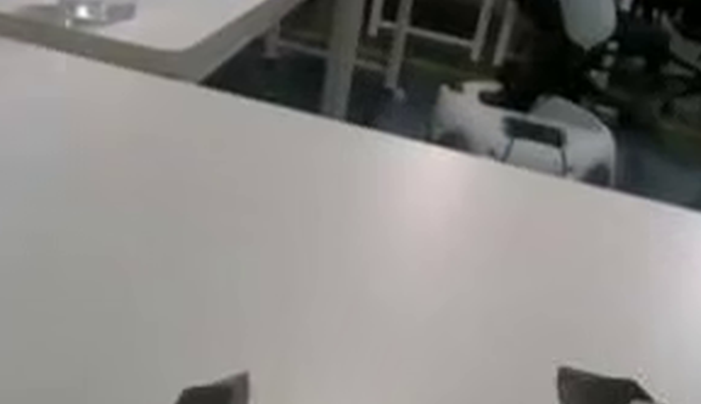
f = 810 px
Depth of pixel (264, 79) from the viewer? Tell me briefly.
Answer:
The camera is 307 cm from pixel (264, 79).
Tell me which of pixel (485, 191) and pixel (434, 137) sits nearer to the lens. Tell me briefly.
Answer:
I'd say pixel (485, 191).
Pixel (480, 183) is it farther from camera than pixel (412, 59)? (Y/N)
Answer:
N.
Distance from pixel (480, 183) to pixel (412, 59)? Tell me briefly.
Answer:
About 317 cm.
